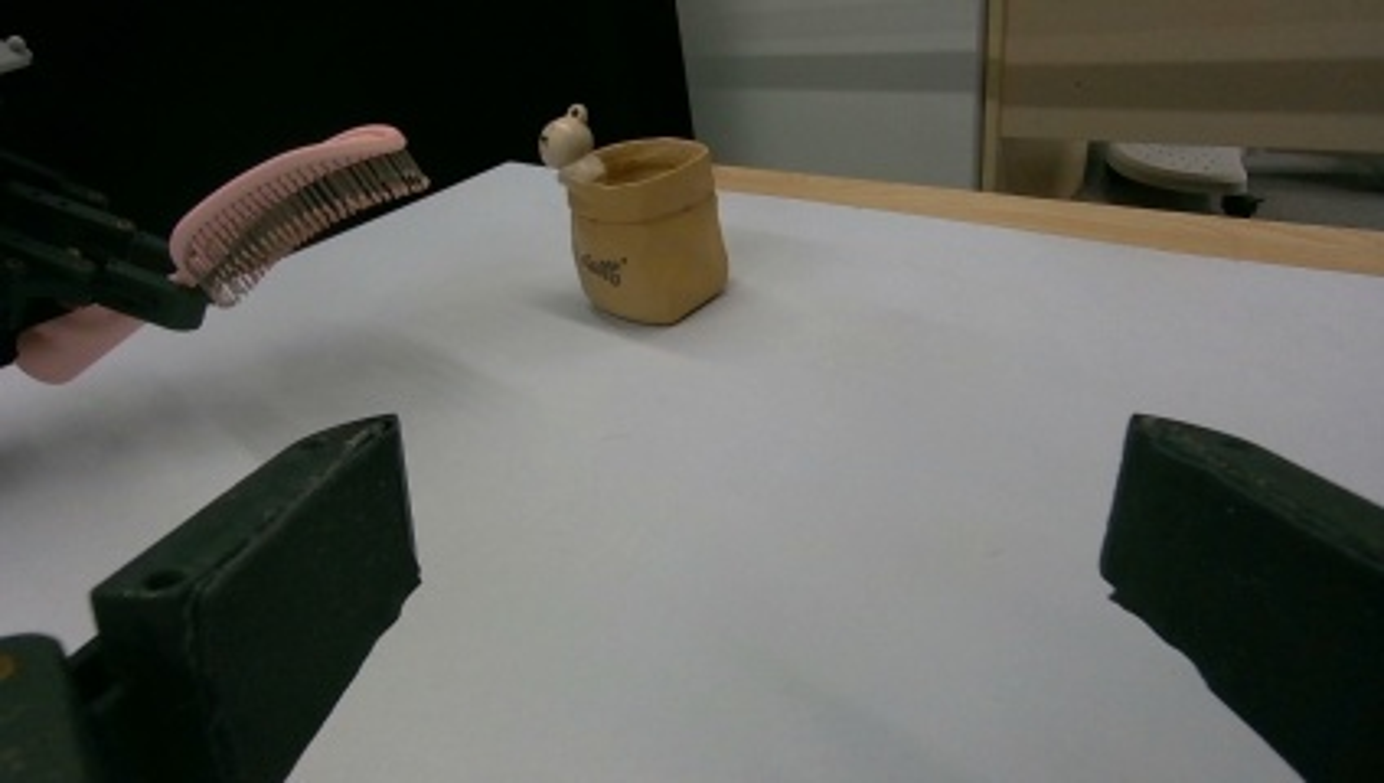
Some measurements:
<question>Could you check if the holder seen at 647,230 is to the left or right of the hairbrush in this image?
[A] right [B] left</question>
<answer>[A] right</answer>
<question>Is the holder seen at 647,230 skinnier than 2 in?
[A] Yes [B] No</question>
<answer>[B] No</answer>
